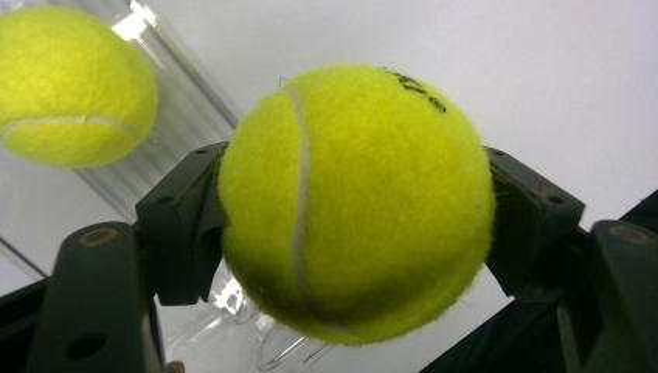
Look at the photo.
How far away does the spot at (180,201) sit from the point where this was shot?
2.9 in

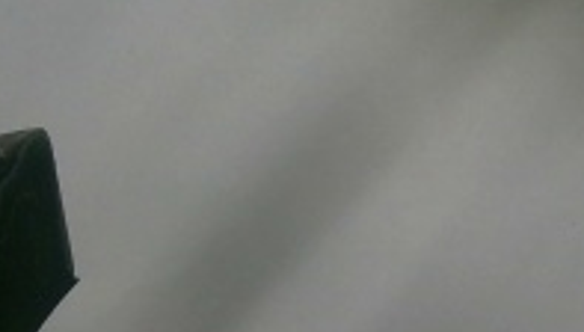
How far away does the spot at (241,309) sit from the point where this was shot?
6.8 in

